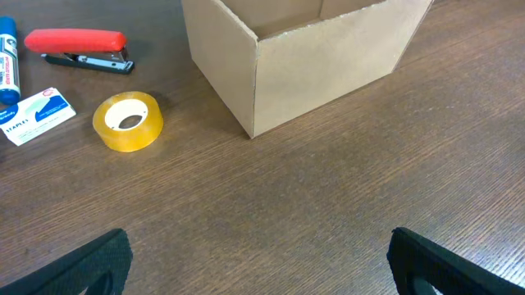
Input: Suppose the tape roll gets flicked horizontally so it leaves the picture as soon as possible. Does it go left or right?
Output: left
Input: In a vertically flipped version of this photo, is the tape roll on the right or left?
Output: left
